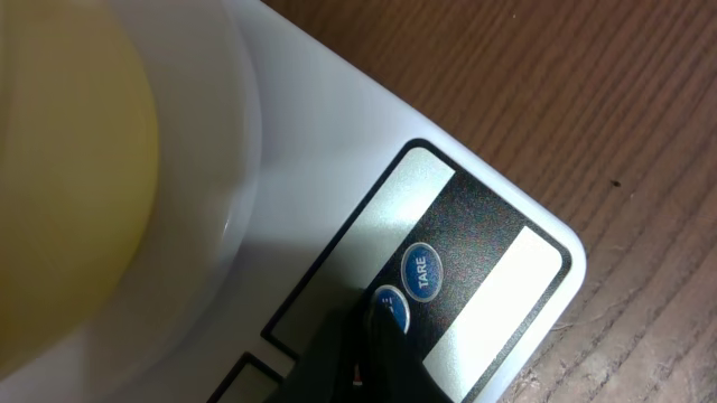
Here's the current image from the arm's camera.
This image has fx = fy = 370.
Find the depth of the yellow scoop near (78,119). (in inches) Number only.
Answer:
3.3
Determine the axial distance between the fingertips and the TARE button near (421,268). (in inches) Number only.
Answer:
0.3
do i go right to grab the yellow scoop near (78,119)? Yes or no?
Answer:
No.
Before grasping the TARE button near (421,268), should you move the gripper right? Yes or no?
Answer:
Yes.
